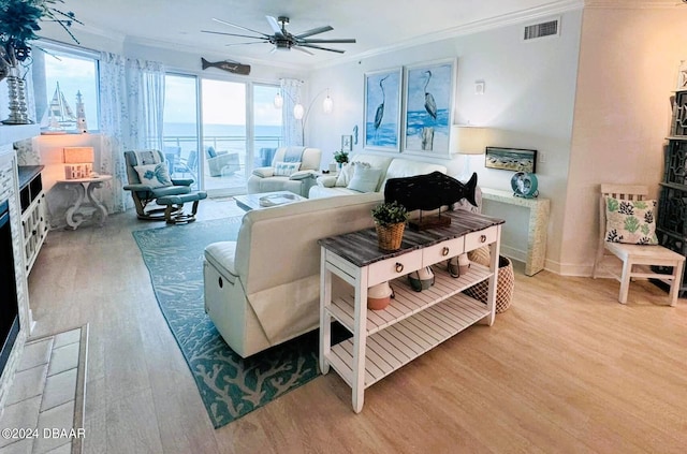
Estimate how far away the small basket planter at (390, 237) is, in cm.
196.7
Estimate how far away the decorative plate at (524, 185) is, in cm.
390.6
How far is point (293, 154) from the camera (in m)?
6.820
